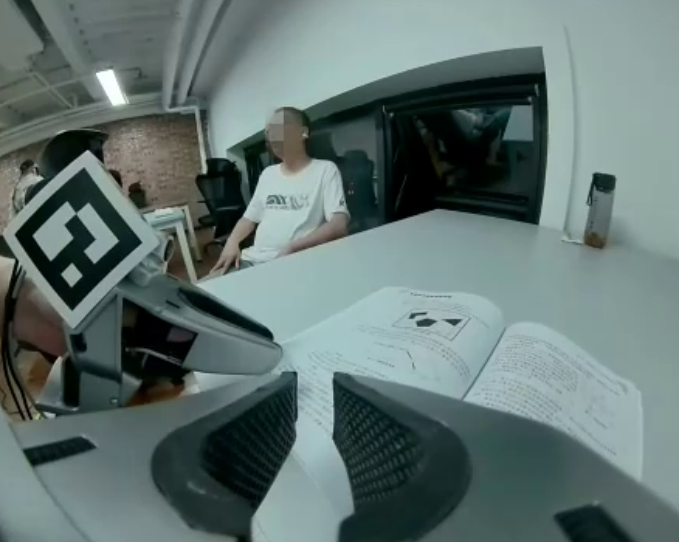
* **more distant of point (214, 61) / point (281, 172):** point (214, 61)
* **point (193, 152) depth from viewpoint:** 328 cm
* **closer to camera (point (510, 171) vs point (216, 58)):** point (510, 171)
